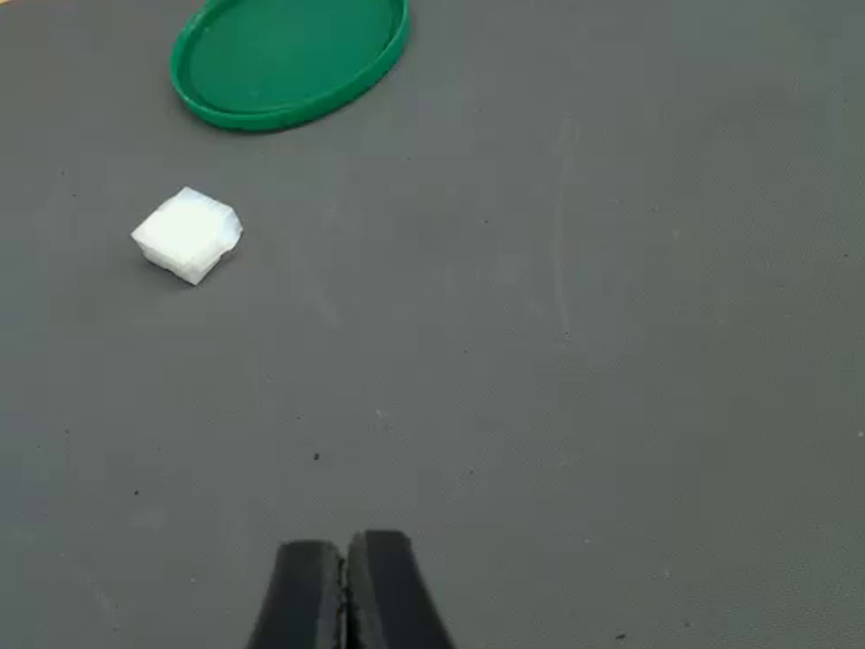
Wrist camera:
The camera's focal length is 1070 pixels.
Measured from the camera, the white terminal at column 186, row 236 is 317 millimeters away.
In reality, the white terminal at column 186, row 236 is 26 millimeters wide.
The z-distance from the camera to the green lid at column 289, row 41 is 376 millimeters.
